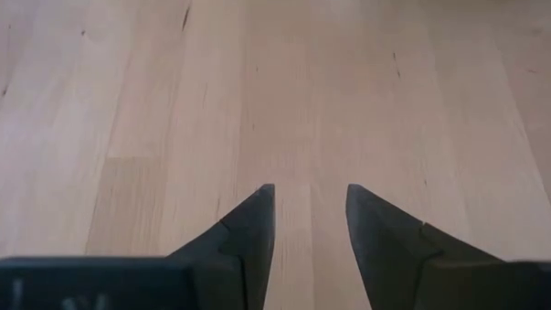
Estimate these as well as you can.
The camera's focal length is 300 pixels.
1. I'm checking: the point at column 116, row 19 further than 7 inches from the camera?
yes
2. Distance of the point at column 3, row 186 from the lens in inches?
8.1 inches
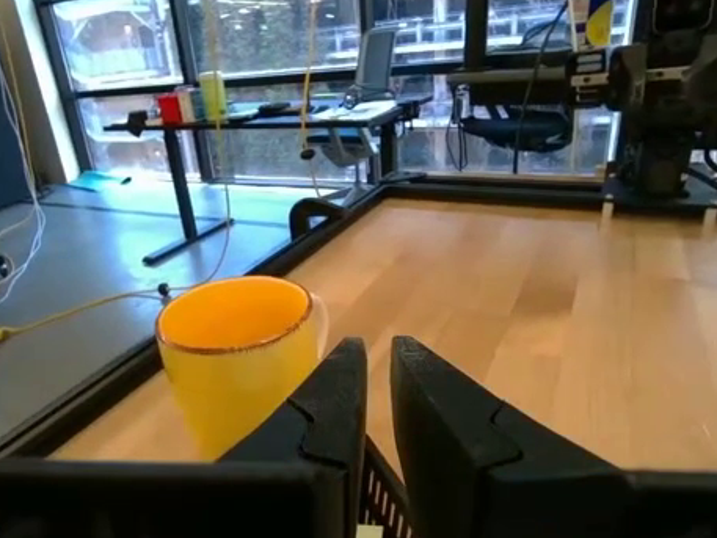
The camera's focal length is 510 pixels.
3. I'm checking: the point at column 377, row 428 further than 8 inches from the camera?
yes
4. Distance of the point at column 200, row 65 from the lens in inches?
125.2 inches
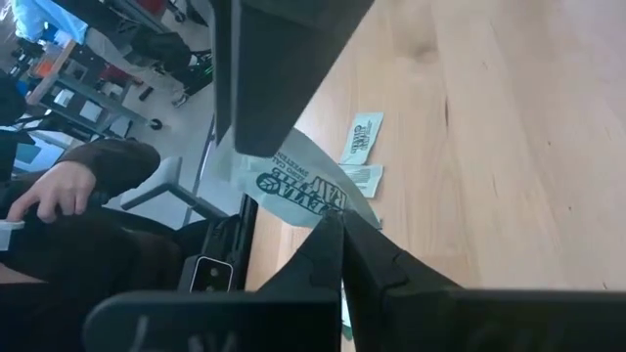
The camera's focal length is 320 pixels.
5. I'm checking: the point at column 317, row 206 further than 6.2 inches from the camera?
no
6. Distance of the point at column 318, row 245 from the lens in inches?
3.0 inches
